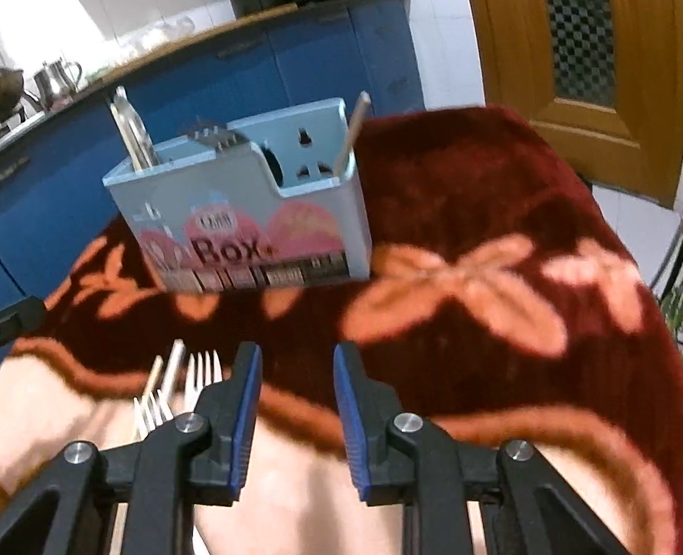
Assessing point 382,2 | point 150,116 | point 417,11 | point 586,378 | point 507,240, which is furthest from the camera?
point 417,11

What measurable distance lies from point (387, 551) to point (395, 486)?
0.095 m

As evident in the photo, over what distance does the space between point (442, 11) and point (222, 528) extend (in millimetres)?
1615

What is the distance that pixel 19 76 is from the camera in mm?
544

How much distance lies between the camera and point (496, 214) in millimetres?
288

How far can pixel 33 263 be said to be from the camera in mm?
582

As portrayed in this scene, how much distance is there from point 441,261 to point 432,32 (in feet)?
4.627

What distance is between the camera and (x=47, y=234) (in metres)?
0.590

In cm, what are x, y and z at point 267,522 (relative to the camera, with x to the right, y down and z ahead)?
(-3.1, 11.7, 14.8)

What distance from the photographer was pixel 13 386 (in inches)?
9.58

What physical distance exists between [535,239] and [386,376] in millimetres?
169

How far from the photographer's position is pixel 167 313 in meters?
0.276

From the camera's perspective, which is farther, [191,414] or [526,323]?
[526,323]

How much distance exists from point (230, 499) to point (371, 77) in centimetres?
137.0

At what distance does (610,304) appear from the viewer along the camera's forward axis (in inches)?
7.53

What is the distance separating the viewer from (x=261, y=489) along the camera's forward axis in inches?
6.35

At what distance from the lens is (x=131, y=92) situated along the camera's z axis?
0.634 metres

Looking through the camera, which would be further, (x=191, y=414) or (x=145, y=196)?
(x=145, y=196)

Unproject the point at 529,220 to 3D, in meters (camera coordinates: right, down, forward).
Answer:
(0.155, -0.044, 0.277)

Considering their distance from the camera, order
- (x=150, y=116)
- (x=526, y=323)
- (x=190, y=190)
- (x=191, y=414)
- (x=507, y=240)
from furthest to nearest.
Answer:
1. (x=150, y=116)
2. (x=507, y=240)
3. (x=190, y=190)
4. (x=526, y=323)
5. (x=191, y=414)

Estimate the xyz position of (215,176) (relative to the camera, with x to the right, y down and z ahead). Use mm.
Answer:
(-78, -64, 221)

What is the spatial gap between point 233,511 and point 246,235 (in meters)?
0.175

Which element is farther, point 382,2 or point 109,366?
point 382,2
